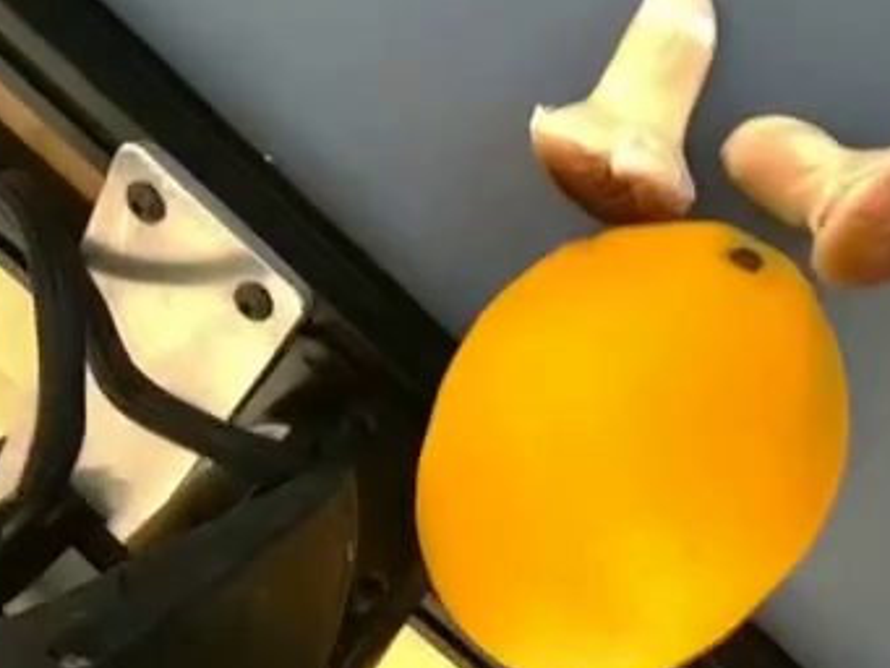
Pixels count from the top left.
Scanning this image left to right, as in English, would you reach the orange citrus before or after the centre?
A. before
B. after
Answer: B
One statement says the orange citrus is right of the image centre; another says it is left. Which should be rejected, the second or the first?
A. the second
B. the first
Answer: A
